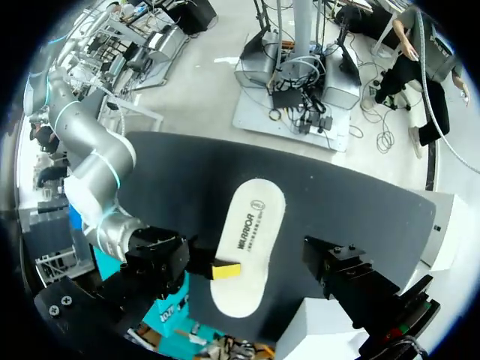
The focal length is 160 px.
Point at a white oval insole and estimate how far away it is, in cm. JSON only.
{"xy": [251, 241], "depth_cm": 19.2}
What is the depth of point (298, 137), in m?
0.95
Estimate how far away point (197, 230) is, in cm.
40.7
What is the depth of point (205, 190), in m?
0.40
